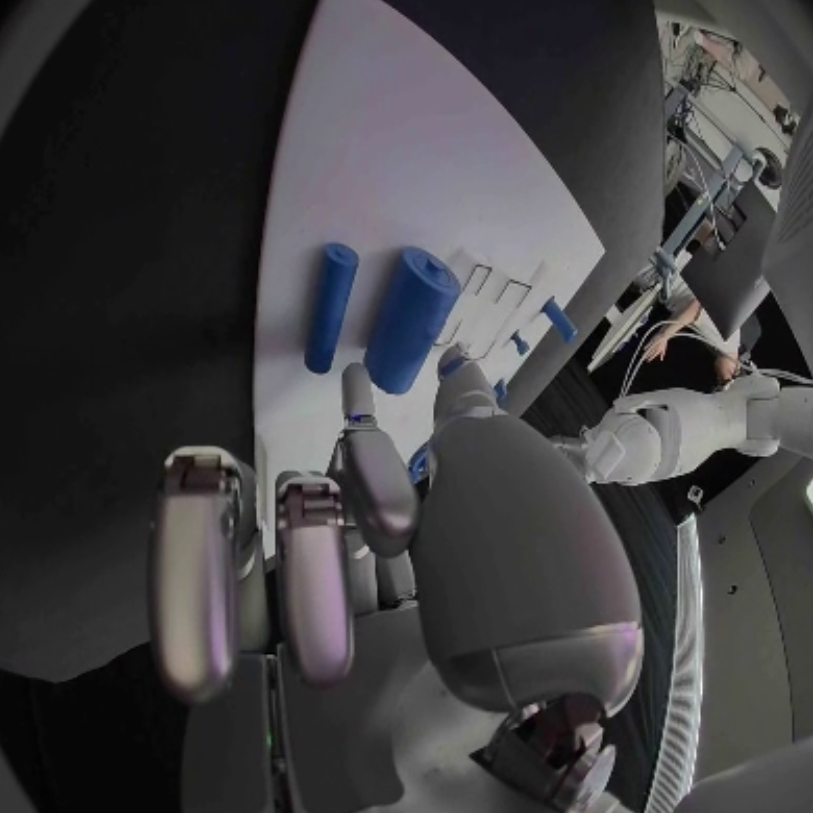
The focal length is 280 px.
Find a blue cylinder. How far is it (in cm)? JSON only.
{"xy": [422, 292], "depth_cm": 11.8}
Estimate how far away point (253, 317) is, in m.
0.11
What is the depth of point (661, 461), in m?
0.33
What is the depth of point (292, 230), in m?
0.09
